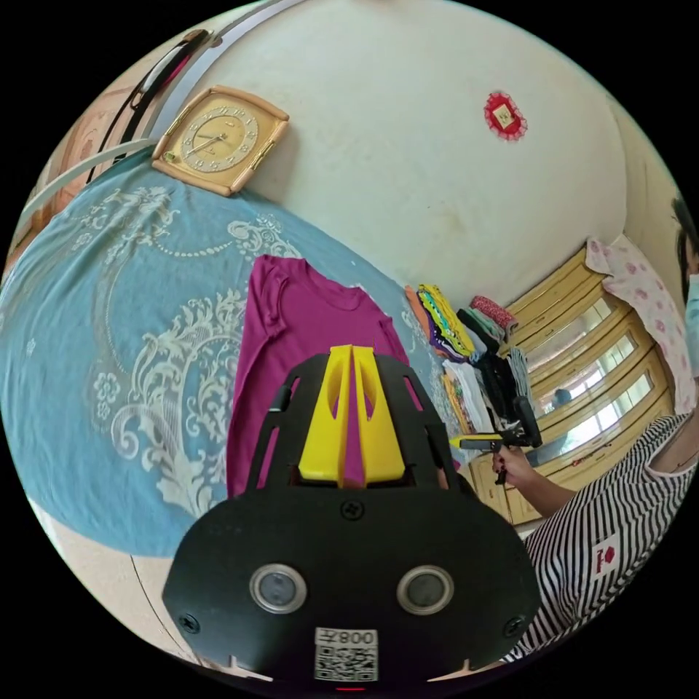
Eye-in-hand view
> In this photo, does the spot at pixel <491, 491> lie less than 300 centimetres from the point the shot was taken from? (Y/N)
Y.
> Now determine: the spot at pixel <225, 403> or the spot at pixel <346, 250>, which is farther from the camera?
The spot at pixel <346, 250>.
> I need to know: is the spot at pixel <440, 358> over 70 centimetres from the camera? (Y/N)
Y.
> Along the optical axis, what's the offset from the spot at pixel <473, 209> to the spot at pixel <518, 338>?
Approx. 77.8 centimetres.
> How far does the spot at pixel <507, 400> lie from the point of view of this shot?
Approx. 117.1 centimetres.
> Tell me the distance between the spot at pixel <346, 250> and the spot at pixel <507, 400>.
Approx. 143.5 centimetres.
